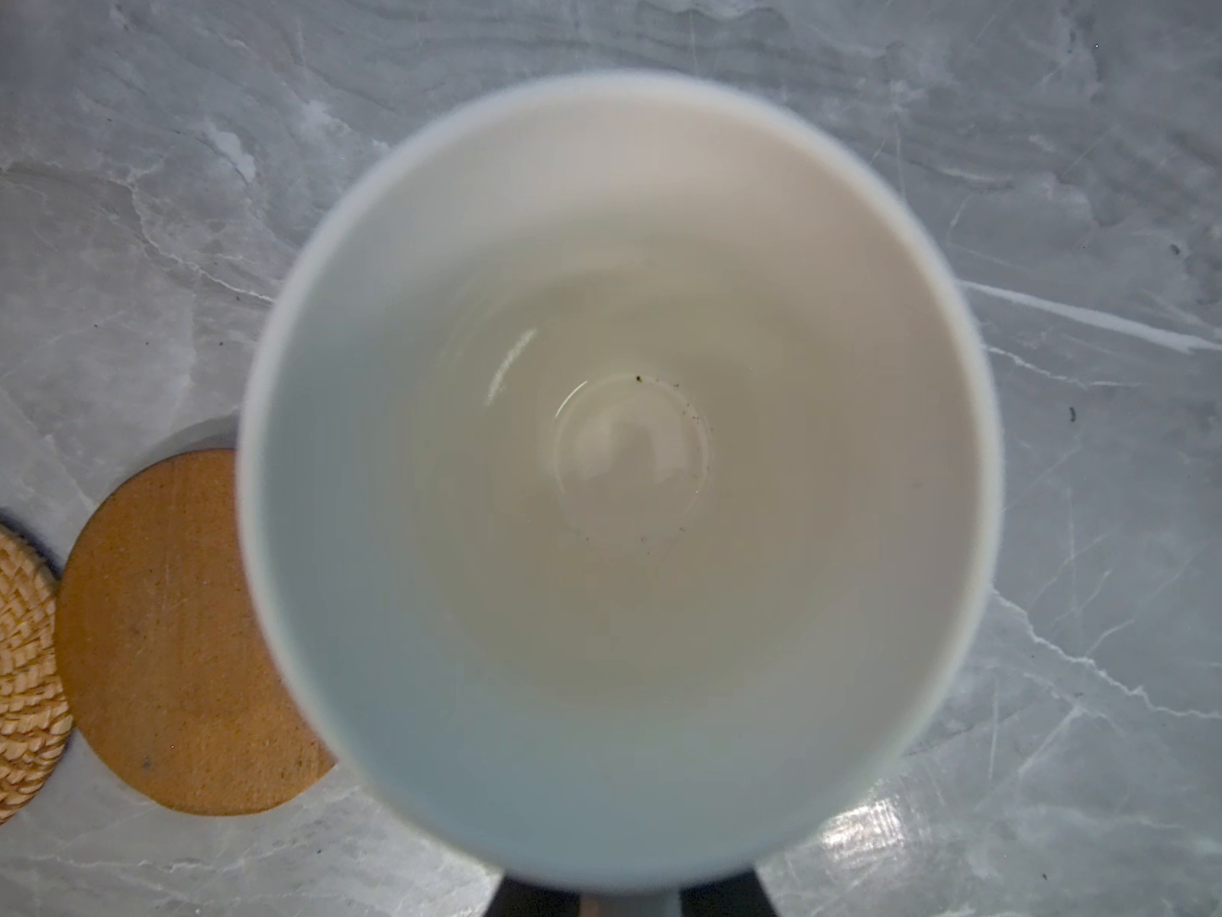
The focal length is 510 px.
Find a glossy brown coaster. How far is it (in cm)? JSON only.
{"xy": [188, 717], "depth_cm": 16.6}
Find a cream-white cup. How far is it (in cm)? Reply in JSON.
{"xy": [625, 791], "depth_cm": 6.5}
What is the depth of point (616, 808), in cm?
6.3
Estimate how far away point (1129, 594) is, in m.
0.172
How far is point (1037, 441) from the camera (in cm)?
17.3
